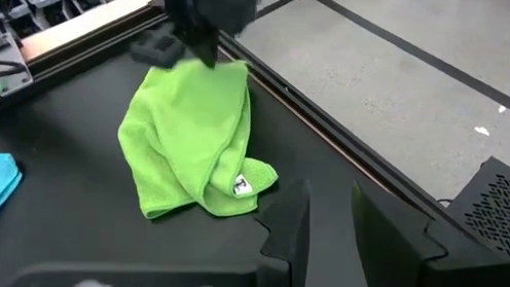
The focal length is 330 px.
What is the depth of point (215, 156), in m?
0.410
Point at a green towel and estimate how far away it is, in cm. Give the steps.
Location: (185, 127)
Edges: (127, 160), (249, 126)
Apparent size = √((249 − 127)² + (160 − 126)²) = 127 px
Actual size ≈ 16.4 cm
Depth = focal length × actual size ÷ apparent size = 330 × 16.4 ÷ 127 = 42.6 cm
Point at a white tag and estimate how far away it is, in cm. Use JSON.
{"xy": [242, 185], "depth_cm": 39.8}
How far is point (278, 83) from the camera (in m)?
0.501
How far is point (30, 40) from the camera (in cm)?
63.9
